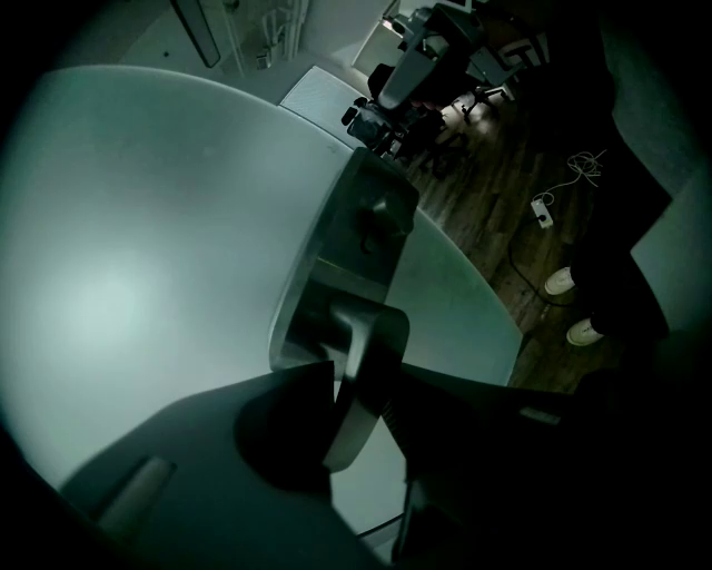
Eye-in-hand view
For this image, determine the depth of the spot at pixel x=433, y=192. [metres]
1.466 metres.

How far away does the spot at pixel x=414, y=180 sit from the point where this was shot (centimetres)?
178.0 centimetres.

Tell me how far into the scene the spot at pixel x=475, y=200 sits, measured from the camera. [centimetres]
105.5 centimetres.

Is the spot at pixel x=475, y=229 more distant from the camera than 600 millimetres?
Yes.

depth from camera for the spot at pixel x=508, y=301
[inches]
27.9 inches.

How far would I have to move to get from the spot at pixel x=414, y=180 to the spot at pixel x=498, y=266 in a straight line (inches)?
58.9 inches.

